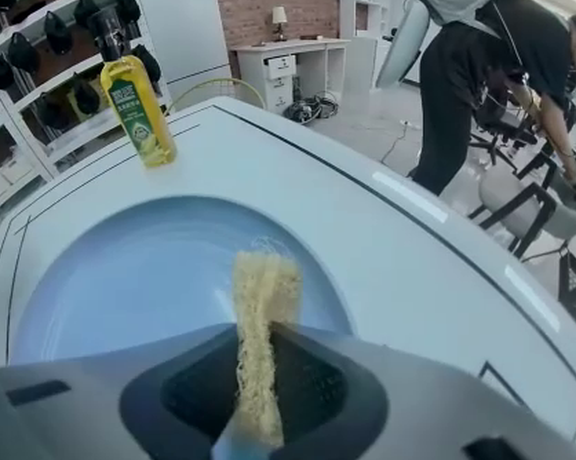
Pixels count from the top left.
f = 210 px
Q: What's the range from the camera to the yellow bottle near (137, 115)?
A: The depth is 18.7 cm.
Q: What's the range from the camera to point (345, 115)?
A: The depth is 205.6 cm.
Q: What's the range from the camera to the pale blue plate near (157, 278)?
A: The depth is 14.4 cm.
